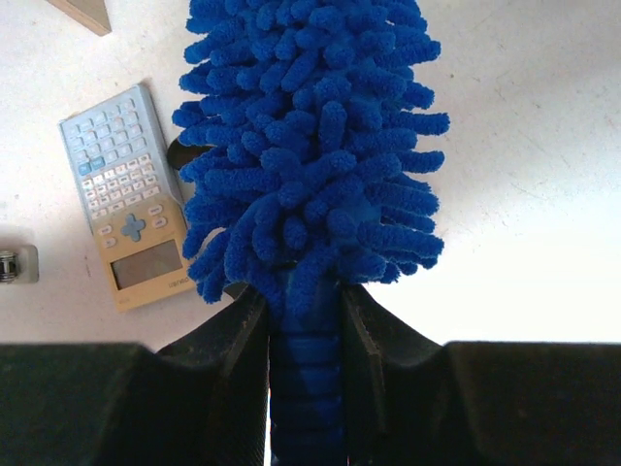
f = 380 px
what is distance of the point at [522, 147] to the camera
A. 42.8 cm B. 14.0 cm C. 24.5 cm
C. 24.5 cm

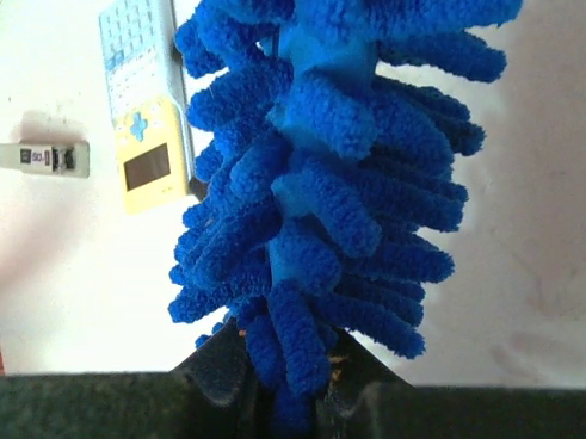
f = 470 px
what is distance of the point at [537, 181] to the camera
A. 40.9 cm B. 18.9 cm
B. 18.9 cm

